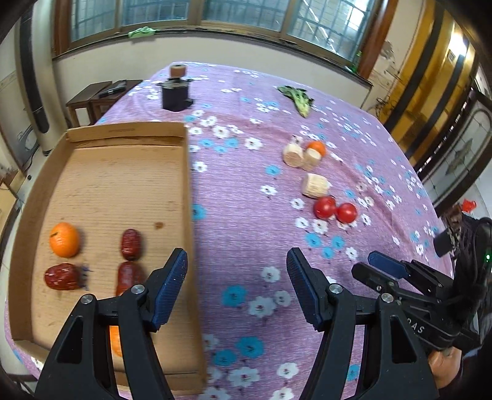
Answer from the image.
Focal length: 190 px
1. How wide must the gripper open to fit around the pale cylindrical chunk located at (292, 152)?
Close to 31 millimeters.
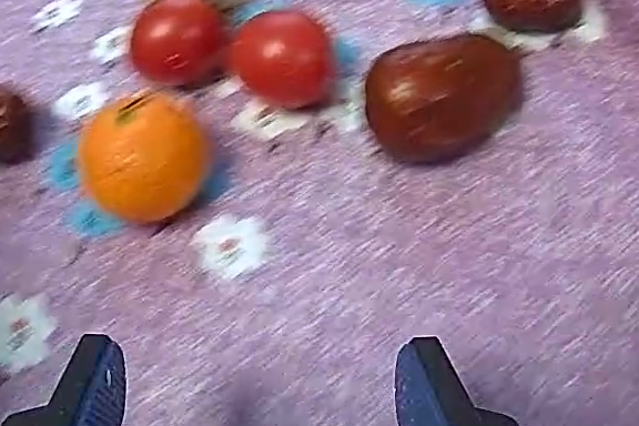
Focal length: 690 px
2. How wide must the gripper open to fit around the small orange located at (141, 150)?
Close to 35 millimeters.
